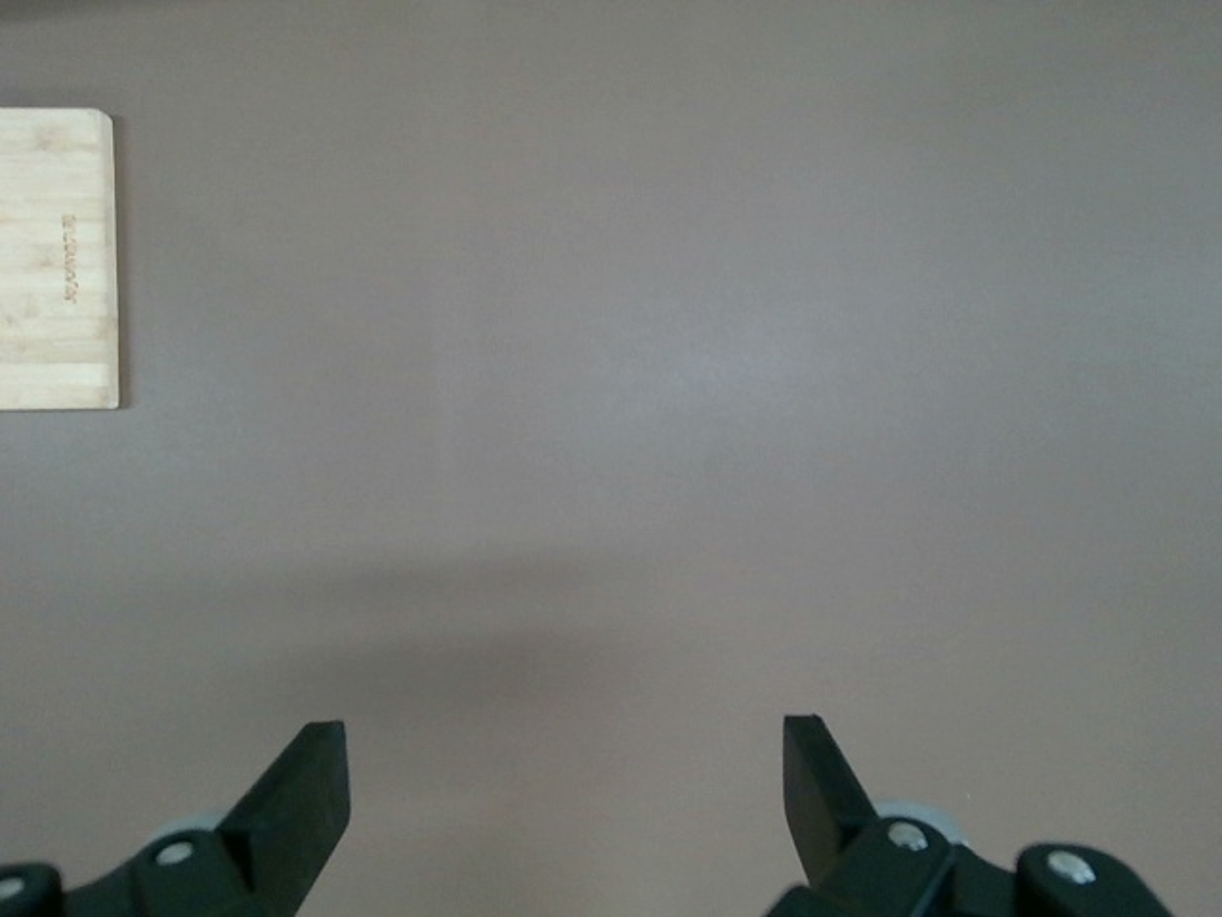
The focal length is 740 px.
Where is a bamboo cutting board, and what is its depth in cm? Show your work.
Location: (60, 258)
Edge pixels: (62, 107), (62, 409)
Size in pixels = 409 - 107 = 302 px
True size ≈ 24.1 cm
Depth = focal length * true size / size in pixels = 740 * 24.1 / 302 = 59.1 cm
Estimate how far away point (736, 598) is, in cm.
61.4
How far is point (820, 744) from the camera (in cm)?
13.2
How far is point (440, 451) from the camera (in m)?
0.608
